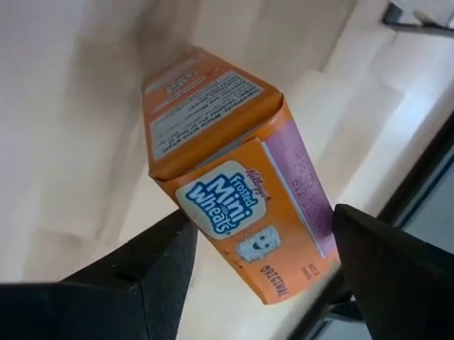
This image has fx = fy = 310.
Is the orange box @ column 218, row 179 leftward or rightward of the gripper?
I'd say left.
